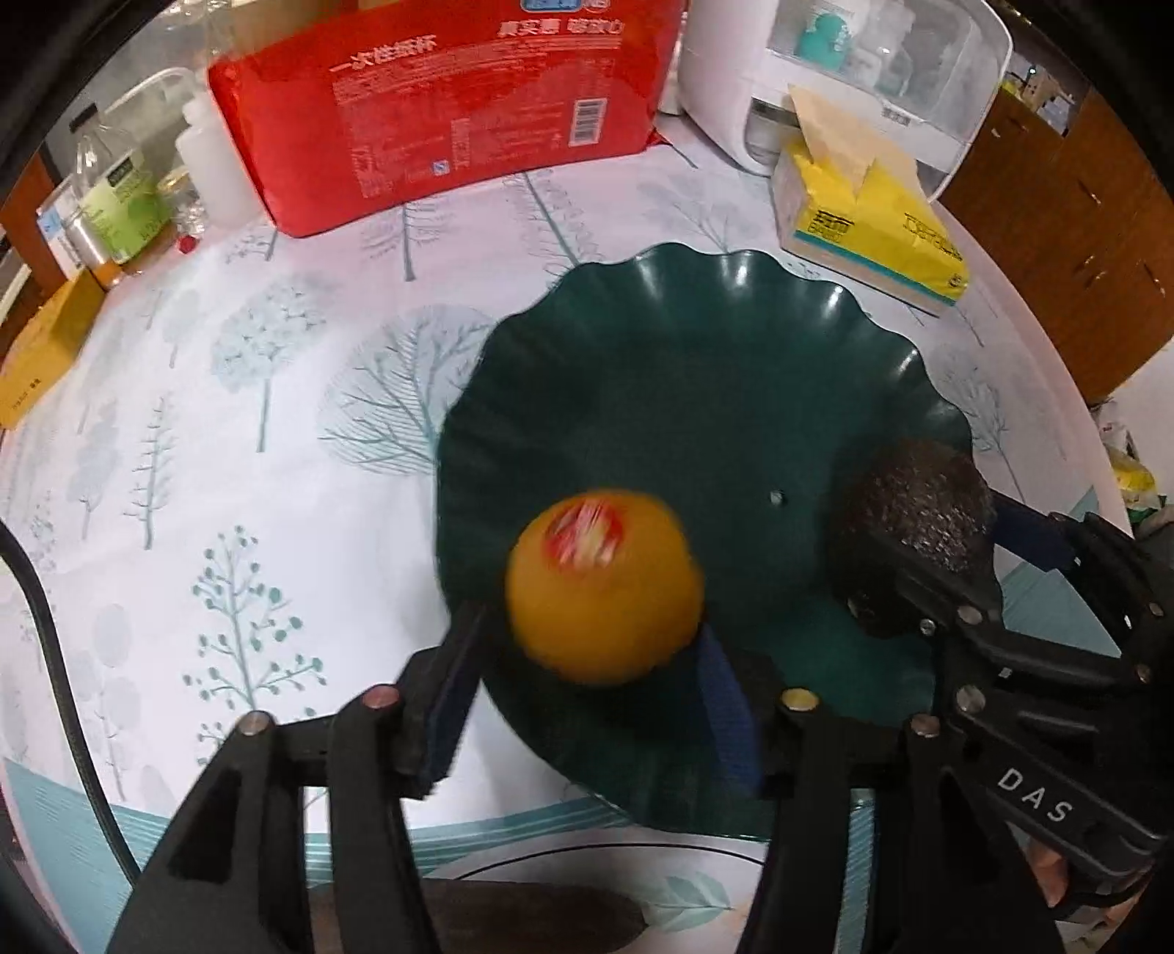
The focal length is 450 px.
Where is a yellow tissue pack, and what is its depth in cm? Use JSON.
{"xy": [853, 210], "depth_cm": 19.0}
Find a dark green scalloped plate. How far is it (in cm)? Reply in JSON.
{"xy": [682, 376], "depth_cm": 18.1}
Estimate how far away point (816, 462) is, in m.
0.170
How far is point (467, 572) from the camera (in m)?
0.129
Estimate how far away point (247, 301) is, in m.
0.198
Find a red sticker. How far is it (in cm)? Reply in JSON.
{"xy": [585, 538], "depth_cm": 10.1}
